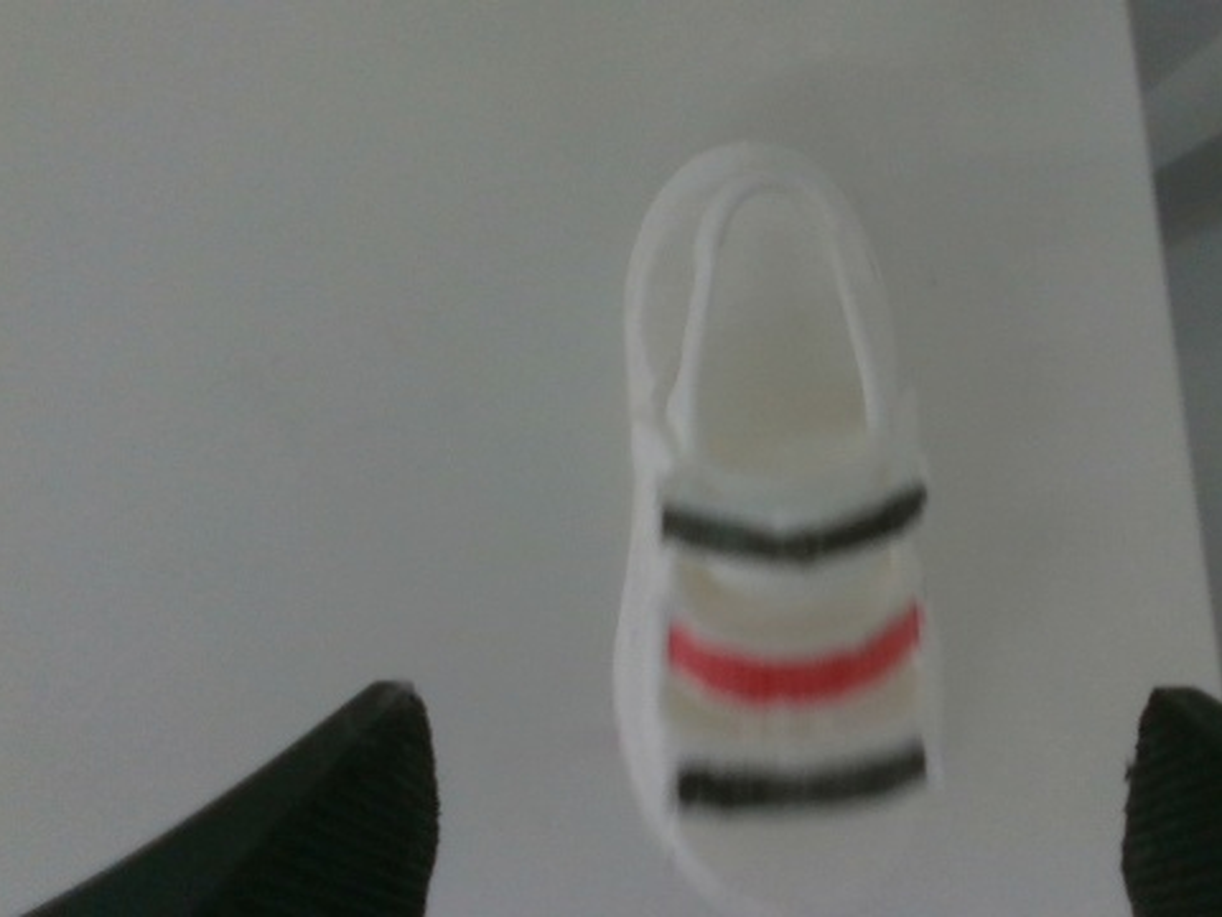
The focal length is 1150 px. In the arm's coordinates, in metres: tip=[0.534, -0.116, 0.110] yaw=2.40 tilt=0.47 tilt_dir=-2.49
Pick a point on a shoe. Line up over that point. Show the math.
Shoe: at (777, 661)
Spot straight below the gripper: (727, 715)
Gap right in the picture ≈ 0.007 m
Gap up in the picture ≈ 0.009 m
Picture right, in the arm's axes = (cos(yaw), sin(yaw)) = (cos(2.40), sin(2.40)) = (-0.737, 0.675)
Picture up, in the arm's axes = (-sin(yaw), cos(yaw)) = (-0.675, -0.737)
Move = gap right · picture right + gap up · picture up = 0.007 · (-0.737, 0.675) + 0.009 · (-0.675, -0.737) = (-0.011, -0.002) m
Goal = tip + move = (0.534, -0.116) + (-0.011, -0.002) = (0.523, -0.118) m
Distance to move = √((-0.011)² + (-0.002)²) = 0.011 m
Already lined up (within 0.02 m)? 0.011 < 0.02, so yes
